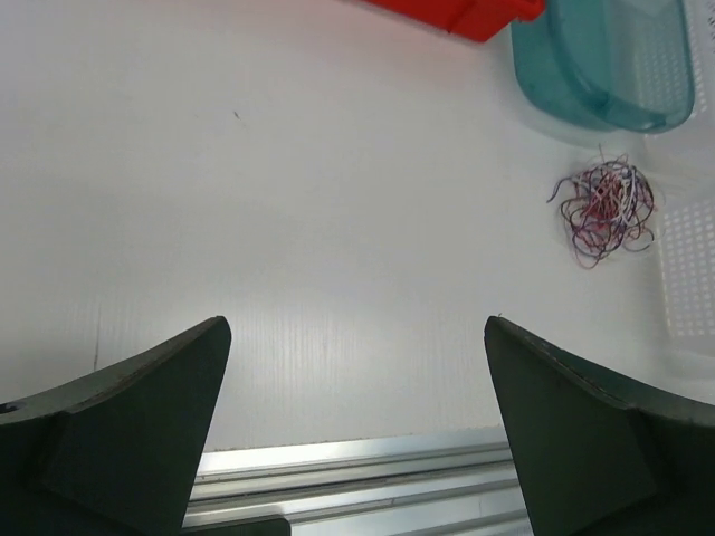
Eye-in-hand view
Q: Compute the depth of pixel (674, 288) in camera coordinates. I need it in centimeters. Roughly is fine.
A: 57
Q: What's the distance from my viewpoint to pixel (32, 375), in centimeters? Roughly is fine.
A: 29
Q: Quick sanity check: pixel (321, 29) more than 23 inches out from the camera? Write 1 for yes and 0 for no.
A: 0
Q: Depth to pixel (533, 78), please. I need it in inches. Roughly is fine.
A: 19
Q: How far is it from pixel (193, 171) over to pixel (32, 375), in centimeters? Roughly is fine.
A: 18
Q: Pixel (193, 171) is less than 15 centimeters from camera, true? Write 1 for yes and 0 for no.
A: 0
